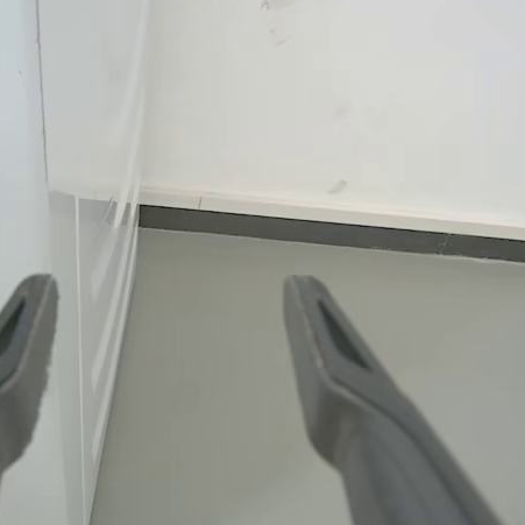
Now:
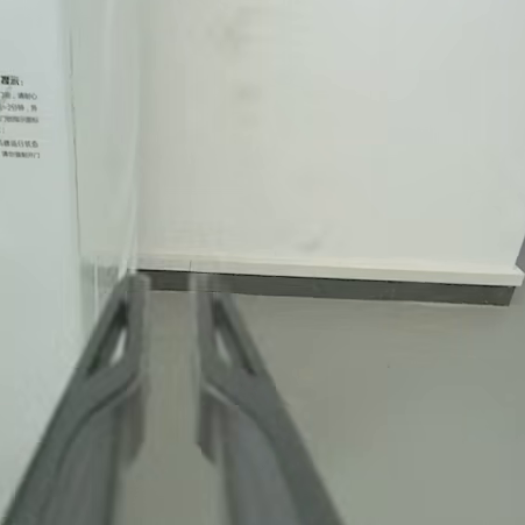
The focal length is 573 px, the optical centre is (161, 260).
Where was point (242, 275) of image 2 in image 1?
[264, 217]
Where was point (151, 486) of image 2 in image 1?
[144, 460]
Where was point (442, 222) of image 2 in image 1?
[493, 168]
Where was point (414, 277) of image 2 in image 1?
[453, 229]
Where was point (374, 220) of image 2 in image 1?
[415, 162]
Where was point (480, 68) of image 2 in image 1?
out of view
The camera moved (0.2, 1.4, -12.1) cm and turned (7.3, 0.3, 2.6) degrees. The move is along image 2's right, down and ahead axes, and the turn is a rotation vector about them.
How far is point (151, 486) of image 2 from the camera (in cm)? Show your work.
Match in image 1: (144, 460)
Lens distortion: small
With the camera's turn undone = (144, 460) rotated by (-7.3, -0.3, -2.6) degrees = (151, 547)
Shift in y = 547 − 486 = 61 px
Pixels from centre = 547 − 260 = 287 px
Depth = (focal length × move down − pixels from centre × move ahead) ÷ shift = (573 × 1.4 − 287 × (-12.1)) ÷ 61 = (802.2 − (-3472.7)) ÷ 61 = 4274.9 ÷ 61 = 70.1 cm
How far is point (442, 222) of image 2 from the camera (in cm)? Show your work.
Match in image 1: (493, 168)
Lens distortion: small
With the camera's turn undone = (493, 168) rotated by (-7.3, -0.3, -2.6) degrees = (482, 227)
Shift in x = 482 − 442 = 40 px
Pixels from centre = 482 − 161 = 321 px
Depth = (focal length × move right − pixels from centre × move ahead) ÷ shift = (573 × 0.2 − 321 × (-12.1)) ÷ 40 = (114.6 − (-3884.1)) ÷ 40 = 3998.7 ÷ 40 = 100.0 cm
